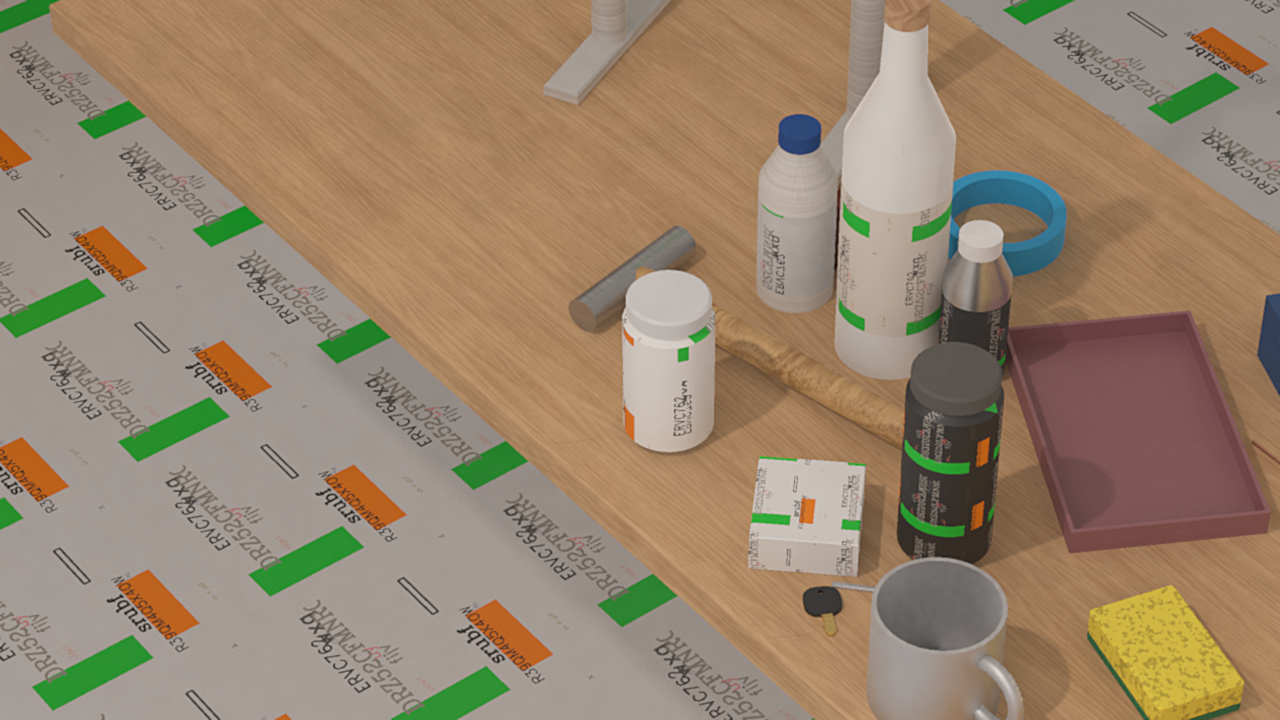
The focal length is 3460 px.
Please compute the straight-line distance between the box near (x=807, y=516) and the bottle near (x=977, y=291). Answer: about 0.7 ft
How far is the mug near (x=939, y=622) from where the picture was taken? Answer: about 7.3 ft
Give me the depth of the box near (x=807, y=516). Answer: about 7.5 ft
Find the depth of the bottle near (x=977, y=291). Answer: about 7.8 ft
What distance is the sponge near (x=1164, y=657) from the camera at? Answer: about 7.2 ft
